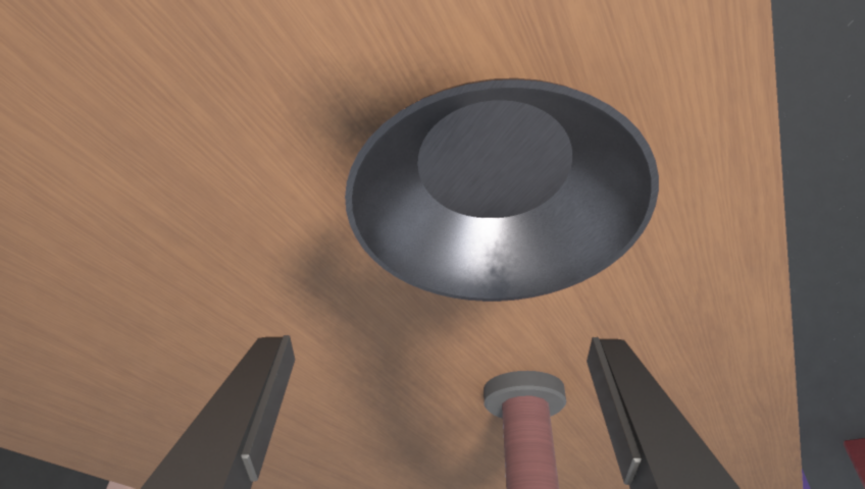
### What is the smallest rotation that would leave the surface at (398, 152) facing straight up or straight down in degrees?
47

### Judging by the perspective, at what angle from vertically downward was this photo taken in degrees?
49

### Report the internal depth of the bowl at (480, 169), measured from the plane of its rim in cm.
4.3

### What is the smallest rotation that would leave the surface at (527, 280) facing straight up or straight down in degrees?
56

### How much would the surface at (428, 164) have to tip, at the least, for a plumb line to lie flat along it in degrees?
90

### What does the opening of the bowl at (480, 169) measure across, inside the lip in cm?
16.7

